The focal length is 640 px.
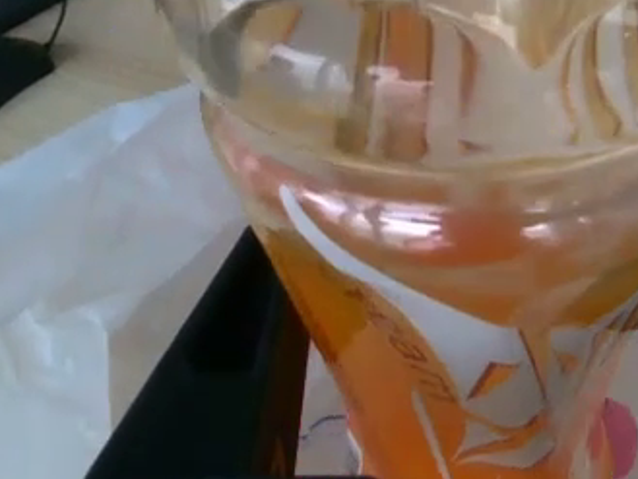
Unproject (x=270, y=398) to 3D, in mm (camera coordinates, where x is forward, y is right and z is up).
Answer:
(84, -6, -20)

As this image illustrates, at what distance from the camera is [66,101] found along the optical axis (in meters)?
0.345

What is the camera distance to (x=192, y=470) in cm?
7.3

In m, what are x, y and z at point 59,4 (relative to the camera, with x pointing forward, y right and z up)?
(0.438, -0.168, 0.155)

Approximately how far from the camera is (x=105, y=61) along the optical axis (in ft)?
1.197

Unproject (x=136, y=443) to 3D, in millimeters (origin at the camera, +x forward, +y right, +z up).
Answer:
(77, -20, -23)

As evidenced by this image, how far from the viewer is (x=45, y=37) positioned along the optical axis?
0.409 metres

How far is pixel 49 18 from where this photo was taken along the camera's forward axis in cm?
42.9

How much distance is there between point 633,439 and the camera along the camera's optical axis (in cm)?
16.6

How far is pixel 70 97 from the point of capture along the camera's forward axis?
34.7 cm

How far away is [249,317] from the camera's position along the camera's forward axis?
0.095 metres

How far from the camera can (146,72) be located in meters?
0.345
